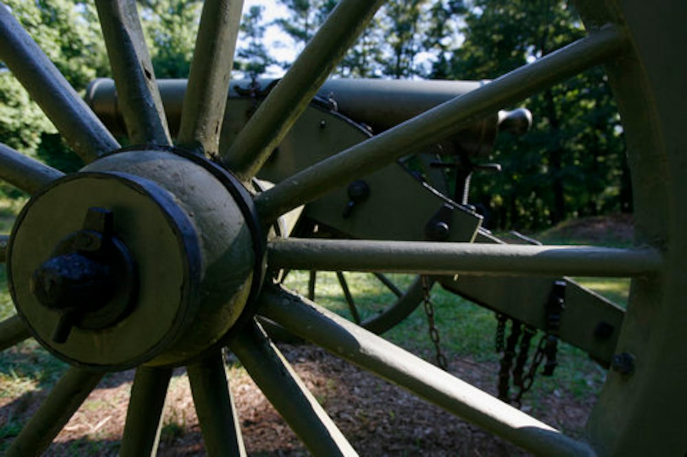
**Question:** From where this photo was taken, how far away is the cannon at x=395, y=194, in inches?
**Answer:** 87.5in

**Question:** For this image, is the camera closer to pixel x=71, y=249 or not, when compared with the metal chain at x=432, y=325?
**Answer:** Yes

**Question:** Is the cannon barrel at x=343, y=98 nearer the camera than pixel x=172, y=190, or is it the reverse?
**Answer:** Pixel x=172, y=190

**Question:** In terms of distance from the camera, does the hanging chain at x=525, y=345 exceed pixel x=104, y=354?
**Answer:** Yes

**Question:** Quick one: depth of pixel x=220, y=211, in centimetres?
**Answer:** 140.4cm

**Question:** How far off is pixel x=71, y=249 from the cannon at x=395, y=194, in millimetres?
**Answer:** 1191mm

